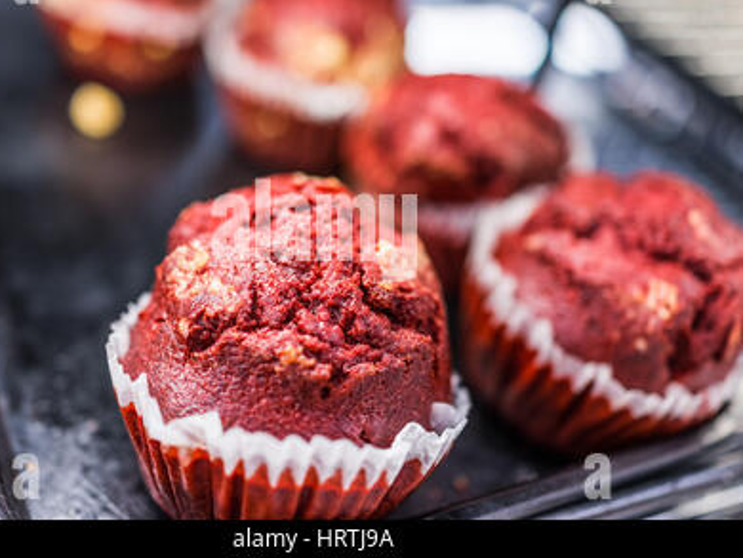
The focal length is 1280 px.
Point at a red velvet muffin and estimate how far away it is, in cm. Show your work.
Location: (286, 358)
Endpoints: (267, 179), (301, 515)
Size in pixels = √((301 - 267)² + (515 - 179)²) = 338 px
Real size ≈ 6.8 cm
Distance from the camera = focal length · real size / size in pixels = 1280 · 6.8 / 338 = 25.8 cm
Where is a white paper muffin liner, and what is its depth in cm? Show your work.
Location: (286, 446)
Endpoints: (119, 397), (439, 461)
Size in pixels = √((439 - 119)² + (461 - 397)²) = 326 px
Real size ≈ 6.4 cm
Distance from the camera = focal length · real size / size in pixels = 1280 · 6.4 / 326 = 25.1 cm
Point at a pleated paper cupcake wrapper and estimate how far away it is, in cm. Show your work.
Location: (267, 459)
Endpoints: (130, 433), (423, 478)
Size in pixels = √((423 - 130)² + (478 - 433)²) = 296 px
Real size ≈ 5.9 cm
Distance from the camera = focal length · real size / size in pixels = 1280 · 5.9 / 296 = 25.5 cm
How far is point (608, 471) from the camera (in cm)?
28.7
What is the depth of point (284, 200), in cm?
27.0
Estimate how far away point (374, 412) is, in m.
0.254
